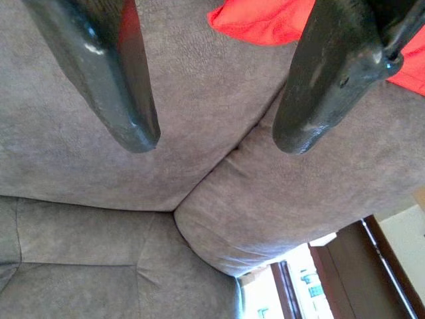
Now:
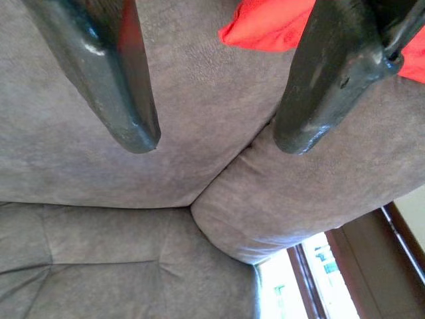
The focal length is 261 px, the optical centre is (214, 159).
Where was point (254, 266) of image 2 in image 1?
[236, 278]
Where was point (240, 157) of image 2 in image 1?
[227, 160]
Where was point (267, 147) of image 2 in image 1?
[254, 148]
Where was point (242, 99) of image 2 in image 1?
[230, 96]
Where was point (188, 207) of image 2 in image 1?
[172, 212]
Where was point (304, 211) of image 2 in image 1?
[288, 217]
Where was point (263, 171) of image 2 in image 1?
[248, 173]
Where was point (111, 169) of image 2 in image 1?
[92, 161]
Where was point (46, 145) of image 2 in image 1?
[26, 130]
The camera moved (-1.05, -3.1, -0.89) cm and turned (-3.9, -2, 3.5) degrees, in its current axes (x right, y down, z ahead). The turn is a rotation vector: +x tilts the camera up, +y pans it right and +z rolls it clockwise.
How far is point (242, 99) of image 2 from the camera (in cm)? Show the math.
Match in image 1: (230, 96)
Lens distortion: small
Without the rotation = (230, 96) rotated by (3.9, 2, -3.5) degrees = (235, 76)
Parallax in y = 76 - 99 = -23 px
Pixels from centre = 76 - 159 = -83 px
Depth = (focal length · move down - pixels from centre · move ahead) / parallax = (261 · (-3.1) - (-83) · (-0.89)) / (-23) = (-809.1 - 73.87) / (-23) = -882.97 / (-23) = 38.4 cm
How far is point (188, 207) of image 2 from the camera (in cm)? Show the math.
Match in image 1: (172, 212)
Lens distortion: small
Without the rotation = (172, 212) rotated by (3.9, 2, -3.5) degrees = (184, 196)
Parallax in y = 196 - 207 = -11 px
Pixels from centre = 196 - 159 = 37 px
Depth = (focal length · move down - pixels from centre · move ahead) / parallax = (261 · (-3.1) - 37 · (-0.89)) / (-11) = (-809.1 - (-32.93)) / (-11) = -776.17 / (-11) = 70.6 cm
